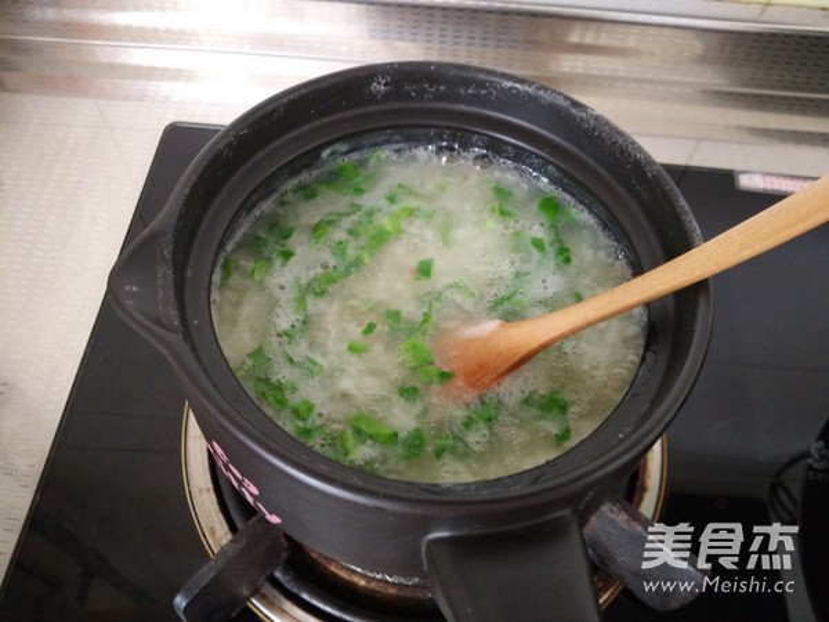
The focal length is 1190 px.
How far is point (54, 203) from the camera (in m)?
0.654
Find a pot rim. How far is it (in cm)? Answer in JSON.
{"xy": [423, 492], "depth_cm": 39.7}
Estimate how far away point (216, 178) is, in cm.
47.3
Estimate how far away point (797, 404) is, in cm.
57.9
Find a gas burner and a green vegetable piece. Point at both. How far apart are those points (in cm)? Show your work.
Gas burner: at (340, 579), depth ~ 51.1 cm
Green vegetable piece: at (373, 429), depth ~ 47.5 cm
Offset across the image ~ 7.0 cm
Depth offset = 51.1 - 47.5 = 3.6 cm
Total distance = sqrt(offset across the image**2 + depth offset**2) = sqrt(7.0**2 + 3.6**2) = 7.9 cm
